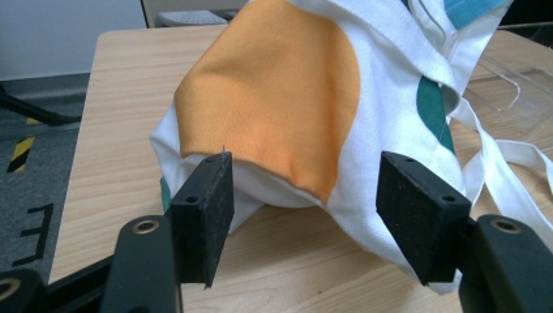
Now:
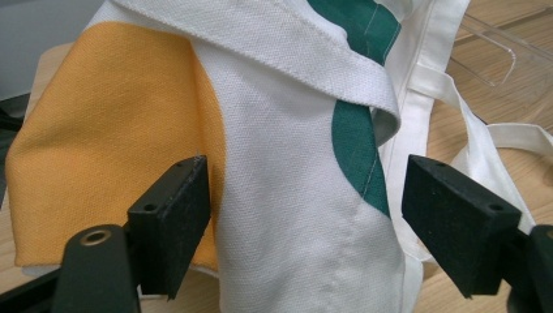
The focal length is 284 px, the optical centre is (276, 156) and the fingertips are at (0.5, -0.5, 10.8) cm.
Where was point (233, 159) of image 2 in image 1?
[365, 95]
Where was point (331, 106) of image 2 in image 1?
[417, 80]
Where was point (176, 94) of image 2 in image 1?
[306, 56]
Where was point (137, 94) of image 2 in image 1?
[281, 50]
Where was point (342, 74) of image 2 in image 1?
[427, 60]
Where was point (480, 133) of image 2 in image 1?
[490, 143]
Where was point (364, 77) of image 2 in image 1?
[439, 66]
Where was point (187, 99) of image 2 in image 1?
[314, 61]
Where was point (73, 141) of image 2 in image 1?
[233, 74]
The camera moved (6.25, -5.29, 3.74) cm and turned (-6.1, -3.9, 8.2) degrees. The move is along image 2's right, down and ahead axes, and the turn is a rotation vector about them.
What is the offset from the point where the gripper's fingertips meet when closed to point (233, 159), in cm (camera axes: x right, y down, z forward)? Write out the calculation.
In image 1: (365, 95)
Lens distortion: small
With the camera's turn undone = (365, 95) rotated by (6.1, 3.9, -8.2) degrees = (377, 46)
Parallax in x = 377 - 233 = 144 px
Pixels from centre = 377 - 276 = 101 px
Depth = (focal length * move right - pixels from centre * move ahead) / parallax = (284 * 6.25 - 101 * 3.74) / 144 = (1775 - 377.74) / 144 = 1397.26 / 144 = 9.7 cm
Right of the camera = (x - centre x) * depth / focal length = (233 - 276) * 9.7 / 284 = -1.5 cm
Down from the camera = (y - centre y) * depth / focal length = (159 - 156) * 9.7 / 284 = 0.1 cm
Offset = (right, down, depth) - fingertips = (-1.5, 0.1, 9.7) - (0.5, -0.5, 10.8) = (-2.0, 0.6, -1.1) cm
Would closing now pinch that exact spot? yes
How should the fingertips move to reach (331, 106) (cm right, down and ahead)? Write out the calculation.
In image 1: (417, 80)
Lens distortion: small
With the camera's turn undone = (417, 80) rotated by (6.1, 3.9, -8.2) degrees = (433, 20)
Parallax in x = 433 - 331 = 102 px
Pixels from centre = 433 - 276 = 157 px
Depth = (focal length * move right - pixels from centre * move ahead) / parallax = (284 * 6.25 - 157 * 3.74) / 102 = (1775 - 587.18) / 102 = 1187.82 / 102 = 11.6 cm
Right of the camera = (x - centre x) * depth / focal length = (331 - 276) * 11.6 / 284 = 2.2 cm
Down from the camera = (y - centre y) * depth / focal length = (106 - 156) * 11.6 / 284 = -2.0 cm
Offset = (right, down, depth) - fingertips = (2.2, -2.0, 11.6) - (0.5, -0.5, 10.8) = (1.7, -1.5, 0.8) cm
Would closing now pinch that exact spot? maybe
